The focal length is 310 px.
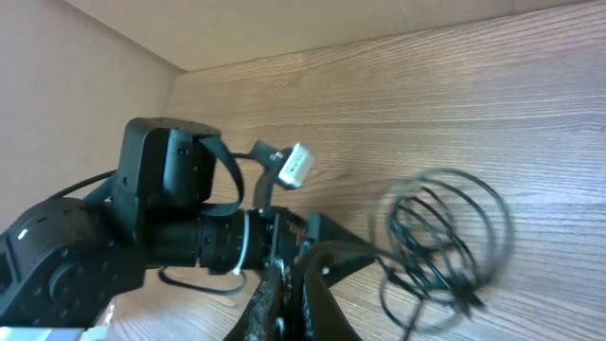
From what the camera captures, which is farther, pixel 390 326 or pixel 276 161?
pixel 390 326

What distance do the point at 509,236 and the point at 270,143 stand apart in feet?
1.467

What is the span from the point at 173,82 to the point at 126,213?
82.3 centimetres

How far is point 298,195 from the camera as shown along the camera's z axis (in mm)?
581

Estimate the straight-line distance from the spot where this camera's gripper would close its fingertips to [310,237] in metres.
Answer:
0.159

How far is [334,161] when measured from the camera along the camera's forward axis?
1.816 ft

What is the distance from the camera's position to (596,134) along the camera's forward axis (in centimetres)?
35.9

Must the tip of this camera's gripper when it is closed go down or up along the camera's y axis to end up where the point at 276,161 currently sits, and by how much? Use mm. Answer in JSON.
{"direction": "up", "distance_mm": 42}

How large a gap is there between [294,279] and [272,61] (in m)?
0.692

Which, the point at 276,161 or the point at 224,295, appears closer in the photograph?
the point at 276,161

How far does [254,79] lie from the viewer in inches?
28.88

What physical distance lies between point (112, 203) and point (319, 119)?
41.5 centimetres

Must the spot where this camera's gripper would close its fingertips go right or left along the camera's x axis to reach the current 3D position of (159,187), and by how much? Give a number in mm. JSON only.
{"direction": "left", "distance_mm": 104}

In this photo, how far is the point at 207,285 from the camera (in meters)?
0.659

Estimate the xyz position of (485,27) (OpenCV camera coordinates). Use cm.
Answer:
(27.9, -21.3, 45.8)

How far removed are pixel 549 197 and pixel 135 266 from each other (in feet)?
1.469

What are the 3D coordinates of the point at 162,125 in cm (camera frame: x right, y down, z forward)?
(-10.1, -3.2, 22.4)

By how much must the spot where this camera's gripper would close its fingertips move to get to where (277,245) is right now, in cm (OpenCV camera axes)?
(-1.9, 3.0, 16.5)

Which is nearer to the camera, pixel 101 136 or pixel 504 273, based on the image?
pixel 504 273

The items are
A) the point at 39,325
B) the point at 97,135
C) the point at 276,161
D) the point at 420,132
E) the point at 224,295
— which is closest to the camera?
the point at 39,325

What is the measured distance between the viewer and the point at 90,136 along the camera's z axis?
2.645 ft

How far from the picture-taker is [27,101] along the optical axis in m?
0.700

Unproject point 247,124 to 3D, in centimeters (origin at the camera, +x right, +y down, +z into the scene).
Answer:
(-12.1, -10.3, 70.8)

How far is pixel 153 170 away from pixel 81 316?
0.105 metres

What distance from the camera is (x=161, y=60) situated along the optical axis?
3.007ft

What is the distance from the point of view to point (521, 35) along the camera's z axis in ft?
1.404

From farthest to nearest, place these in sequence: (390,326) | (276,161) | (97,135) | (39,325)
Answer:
(97,135) > (390,326) > (276,161) > (39,325)
